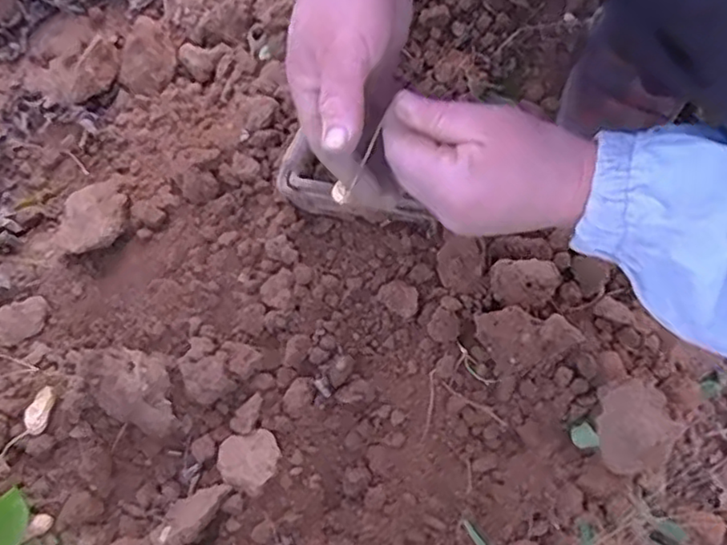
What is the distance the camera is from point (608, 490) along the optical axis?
50.7 cm

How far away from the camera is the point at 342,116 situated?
1.035ft

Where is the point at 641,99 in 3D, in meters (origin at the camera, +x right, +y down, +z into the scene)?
(0.225, -0.140, 0.522)

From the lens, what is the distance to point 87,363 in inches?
18.14

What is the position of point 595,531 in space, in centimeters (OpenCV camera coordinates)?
(18.2, 20.3, 50.3)

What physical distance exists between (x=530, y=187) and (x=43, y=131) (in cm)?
50.9

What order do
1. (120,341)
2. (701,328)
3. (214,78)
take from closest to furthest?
(701,328)
(120,341)
(214,78)

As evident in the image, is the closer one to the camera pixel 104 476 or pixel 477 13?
pixel 104 476

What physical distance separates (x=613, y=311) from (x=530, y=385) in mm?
88

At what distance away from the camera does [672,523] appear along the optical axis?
560mm

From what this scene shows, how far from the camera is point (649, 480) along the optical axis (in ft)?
1.774

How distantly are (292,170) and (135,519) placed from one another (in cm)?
30.0

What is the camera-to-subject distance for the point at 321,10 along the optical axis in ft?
1.017

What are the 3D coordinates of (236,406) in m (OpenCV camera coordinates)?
(-0.106, 0.112, 0.524)

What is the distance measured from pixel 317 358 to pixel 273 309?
0.053 meters

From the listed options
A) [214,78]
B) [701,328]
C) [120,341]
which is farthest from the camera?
[214,78]

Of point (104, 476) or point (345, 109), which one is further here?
point (104, 476)

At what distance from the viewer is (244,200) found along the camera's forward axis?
1.809 feet

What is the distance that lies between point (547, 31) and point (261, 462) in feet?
1.382

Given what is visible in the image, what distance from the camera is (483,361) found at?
1.683 ft

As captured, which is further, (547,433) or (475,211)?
(547,433)

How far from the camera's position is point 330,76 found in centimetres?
31.4

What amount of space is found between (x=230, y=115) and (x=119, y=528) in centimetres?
36.0
